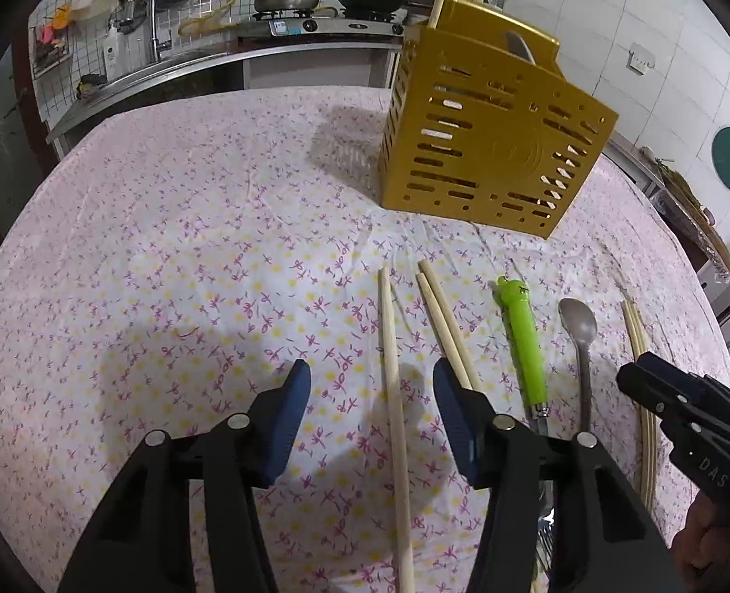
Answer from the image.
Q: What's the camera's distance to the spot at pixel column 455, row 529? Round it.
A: 10 cm.
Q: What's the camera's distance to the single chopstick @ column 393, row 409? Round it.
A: 13 cm.
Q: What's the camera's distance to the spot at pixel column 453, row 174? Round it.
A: 18 cm.
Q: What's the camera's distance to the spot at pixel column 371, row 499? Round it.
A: 10 cm.
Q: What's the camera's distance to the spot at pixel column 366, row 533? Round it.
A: 9 cm.
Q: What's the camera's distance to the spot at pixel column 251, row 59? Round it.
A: 61 cm.
